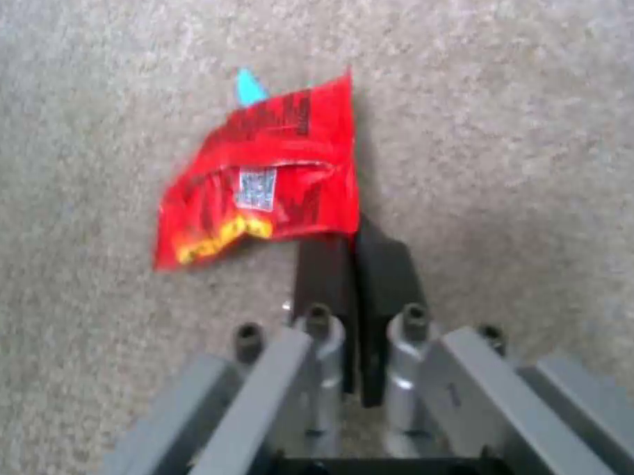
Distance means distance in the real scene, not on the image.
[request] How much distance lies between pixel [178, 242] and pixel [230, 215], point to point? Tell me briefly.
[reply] Close to 2.5cm.
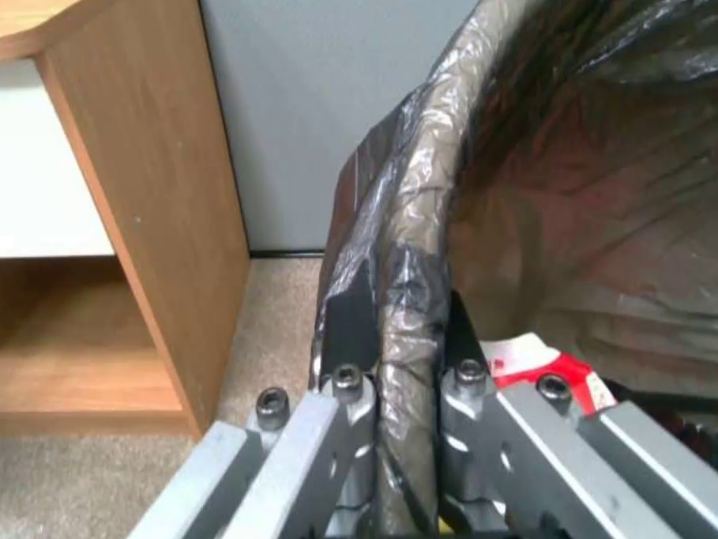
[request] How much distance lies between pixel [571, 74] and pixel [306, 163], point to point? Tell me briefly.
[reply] Close to 59.1cm.
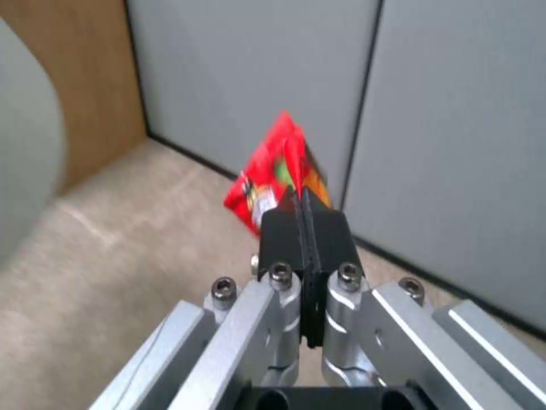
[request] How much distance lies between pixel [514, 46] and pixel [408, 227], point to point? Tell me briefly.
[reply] Close to 26.7cm.
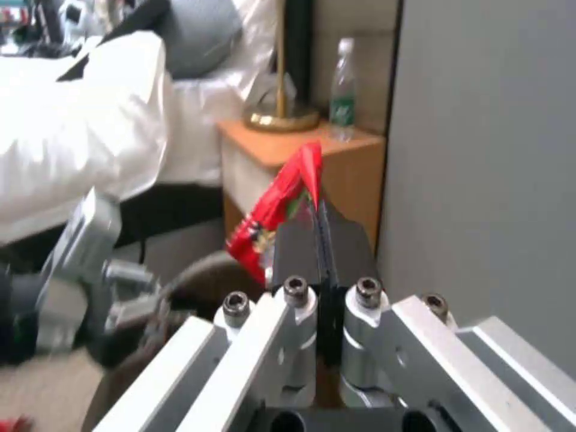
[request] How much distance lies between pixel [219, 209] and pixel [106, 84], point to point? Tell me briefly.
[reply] Close to 43.1cm.
